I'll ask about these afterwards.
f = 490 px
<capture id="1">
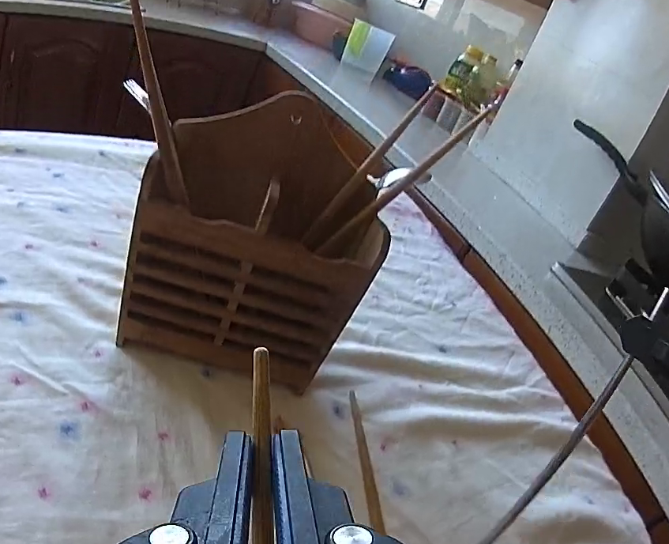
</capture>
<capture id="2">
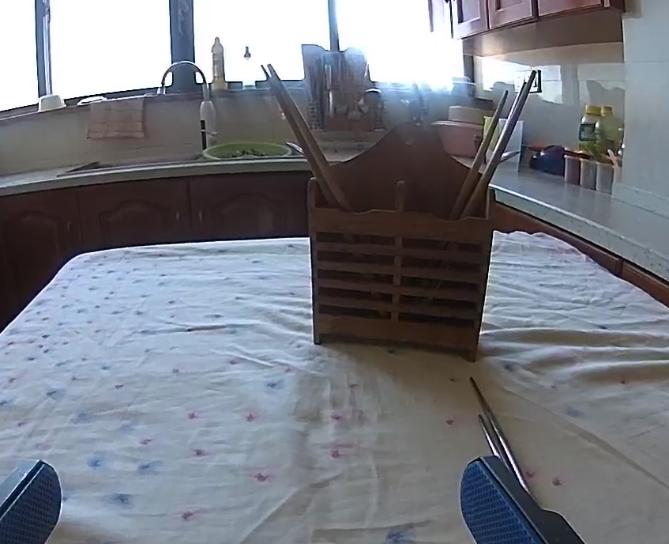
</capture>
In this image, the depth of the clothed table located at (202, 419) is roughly 12 inches.
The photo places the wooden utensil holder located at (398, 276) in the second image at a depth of 15 inches.
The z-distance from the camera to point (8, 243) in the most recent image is 52 inches.
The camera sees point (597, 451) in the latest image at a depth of 11 inches.
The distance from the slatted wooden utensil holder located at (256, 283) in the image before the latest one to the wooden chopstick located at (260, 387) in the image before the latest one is 6 inches.
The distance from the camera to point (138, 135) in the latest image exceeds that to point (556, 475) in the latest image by 60 inches.
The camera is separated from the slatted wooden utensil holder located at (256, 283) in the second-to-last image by 11 inches.
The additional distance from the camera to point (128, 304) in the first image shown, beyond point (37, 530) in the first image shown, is 4 inches.
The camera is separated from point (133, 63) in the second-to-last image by 44 inches.
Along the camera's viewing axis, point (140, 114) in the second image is 69 inches out.
